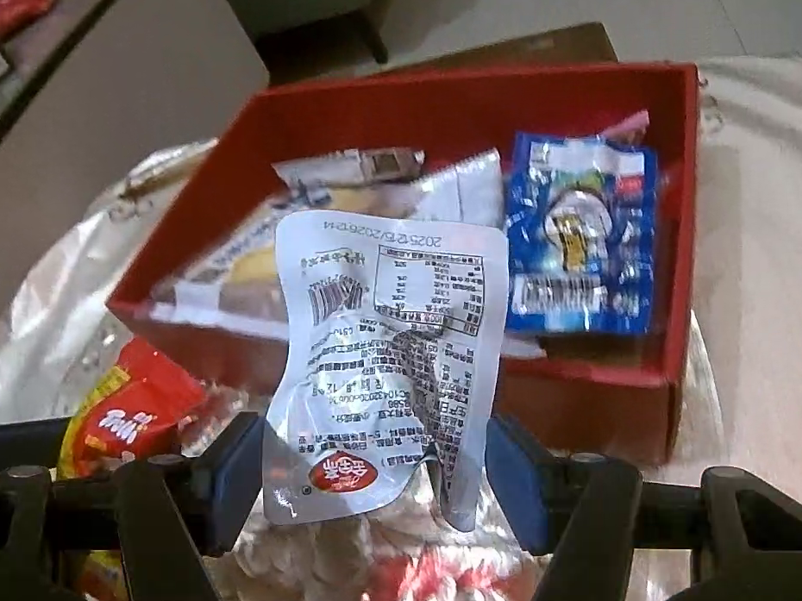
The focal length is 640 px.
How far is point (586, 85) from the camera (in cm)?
31.9
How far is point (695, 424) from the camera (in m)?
0.247
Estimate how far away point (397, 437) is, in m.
0.134
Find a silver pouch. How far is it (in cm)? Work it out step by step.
Pixel: (391, 354)
Edge pixels: (376, 510), (394, 218)
Size in pixels = √((394 − 376)² + (510 − 218)²) = 293 px
True size ≈ 6.8 cm
Depth = focal length × true size / size in pixels = 640 × 6.8 / 293 = 14.9 cm
